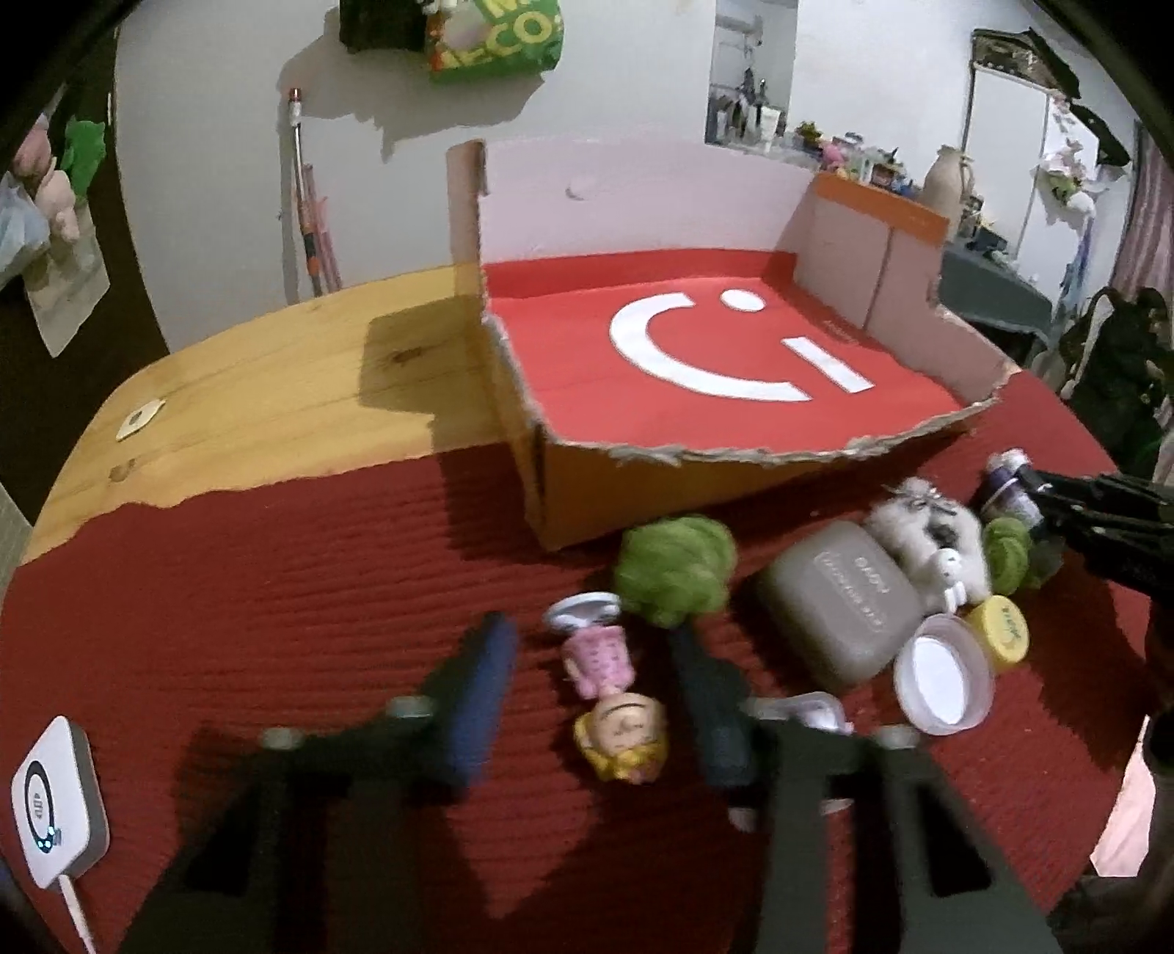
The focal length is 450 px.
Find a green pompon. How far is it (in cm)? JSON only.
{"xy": [674, 568], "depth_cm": 11.6}
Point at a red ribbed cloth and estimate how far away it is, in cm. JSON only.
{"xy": [279, 643], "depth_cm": 11.7}
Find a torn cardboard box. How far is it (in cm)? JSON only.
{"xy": [703, 326], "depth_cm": 25.6}
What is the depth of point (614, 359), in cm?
22.1
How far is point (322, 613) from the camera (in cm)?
12.6
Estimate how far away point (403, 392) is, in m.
0.212
